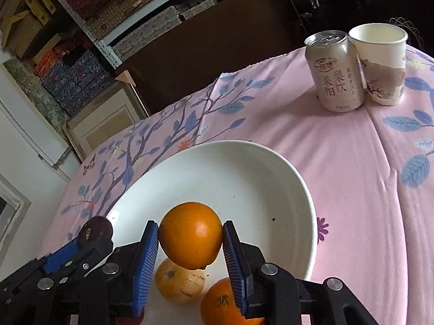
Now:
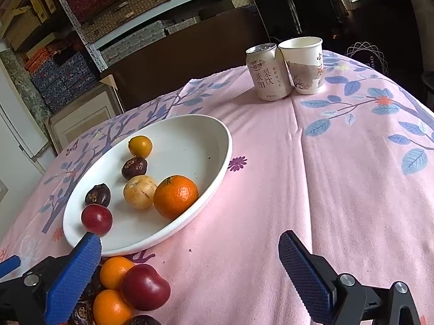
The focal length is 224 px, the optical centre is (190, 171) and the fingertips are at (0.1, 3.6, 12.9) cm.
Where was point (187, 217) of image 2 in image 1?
out of view
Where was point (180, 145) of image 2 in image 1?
[226, 187]
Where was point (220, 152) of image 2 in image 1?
[291, 212]
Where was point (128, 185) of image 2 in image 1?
[162, 272]
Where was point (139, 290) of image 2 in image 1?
out of view
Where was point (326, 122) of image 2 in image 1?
[424, 162]
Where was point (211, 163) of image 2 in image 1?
[278, 229]
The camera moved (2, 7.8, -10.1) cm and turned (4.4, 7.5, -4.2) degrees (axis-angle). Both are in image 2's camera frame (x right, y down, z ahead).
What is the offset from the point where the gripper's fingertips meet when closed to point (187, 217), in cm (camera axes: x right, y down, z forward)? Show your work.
In image 1: out of view, so can't triangulate
Depth: about 18.9 cm
Right of the camera = (x - centre x) * depth / focal length = (187 - 190) * 18.9 / 224 = -0.3 cm
Down from the camera = (y - centre y) * depth / focal length = (217 - 171) * 18.9 / 224 = 3.9 cm
From the fingertips = (right, down, depth) - fingertips = (-0.3, 3.9, 18.9) - (0.1, 3.6, 12.9) = (-0.4, 0.3, 6.0) cm
Is that point where the fingertips would close? no
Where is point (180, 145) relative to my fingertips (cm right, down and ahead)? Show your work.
In image 1: (226, 187)
Lens distortion: small
Without the rotation = (226, 187) rotated by (-4.4, -7.5, 4.2) degrees = (195, 206)
Parallax in y = 206 - 145 = 61 px
Pixels from centre = 206 - 171 = 35 px
Depth = (focal length * move down - pixels from centre * move ahead) / parallax = (224 * 7.8 - 35 * (-10.1)) / 61 = (1747.2 - (-353.5)) / 61 = 2100.7 / 61 = 34.4 cm
Right of the camera = (x - centre x) * depth / focal length = (180 - 190) * 34.4 / 224 = -1.5 cm
Down from the camera = (y - centre y) * depth / focal length = (145 - 171) * 34.4 / 224 = -4.0 cm
From the fingertips = (right, down, depth) - fingertips = (-1.5, -4.0, 34.4) - (0.1, 3.6, 12.9) = (-1.6, -7.6, 21.5) cm
Is that point where the fingertips would close? no
